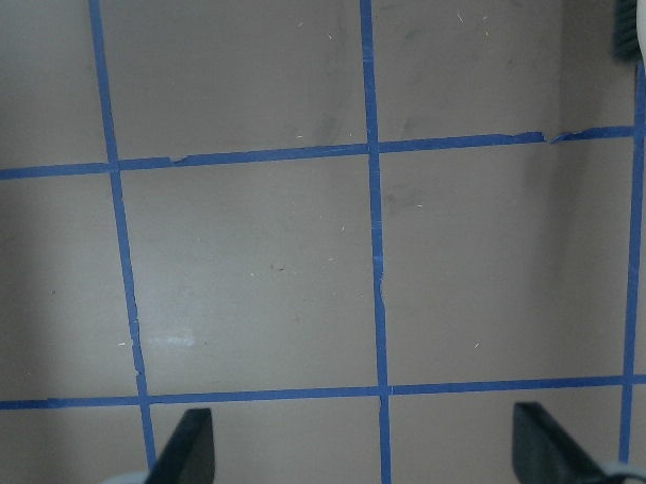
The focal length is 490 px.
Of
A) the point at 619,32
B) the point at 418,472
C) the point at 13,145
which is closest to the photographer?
the point at 619,32

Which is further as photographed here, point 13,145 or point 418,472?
point 418,472

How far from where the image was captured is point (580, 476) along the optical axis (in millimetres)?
110

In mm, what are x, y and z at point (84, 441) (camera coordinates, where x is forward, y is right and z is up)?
(518, -251, -211)

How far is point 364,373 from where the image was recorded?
1.612ft

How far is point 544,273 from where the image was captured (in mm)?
466

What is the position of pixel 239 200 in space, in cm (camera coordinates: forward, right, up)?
(46.6, -7.8, 3.9)

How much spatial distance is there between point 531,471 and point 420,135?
0.355 metres

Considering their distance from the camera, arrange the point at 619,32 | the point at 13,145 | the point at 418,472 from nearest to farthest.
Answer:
the point at 619,32
the point at 13,145
the point at 418,472

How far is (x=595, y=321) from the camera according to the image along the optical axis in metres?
0.472

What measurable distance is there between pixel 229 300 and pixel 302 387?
0.377 feet

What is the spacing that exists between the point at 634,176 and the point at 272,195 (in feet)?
1.085

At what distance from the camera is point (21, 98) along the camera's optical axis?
0.457 metres

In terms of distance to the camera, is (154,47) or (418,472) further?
(418,472)

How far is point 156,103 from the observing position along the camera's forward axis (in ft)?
1.486

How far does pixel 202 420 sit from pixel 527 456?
90mm

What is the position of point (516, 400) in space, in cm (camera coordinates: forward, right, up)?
(49.0, 19.2, -15.7)

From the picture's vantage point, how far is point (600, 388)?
48.4 centimetres

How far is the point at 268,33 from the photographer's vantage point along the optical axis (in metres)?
0.438

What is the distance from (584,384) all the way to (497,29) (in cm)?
34.6

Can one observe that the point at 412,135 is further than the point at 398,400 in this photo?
No

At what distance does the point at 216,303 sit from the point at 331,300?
0.370ft

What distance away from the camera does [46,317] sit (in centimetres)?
49.5
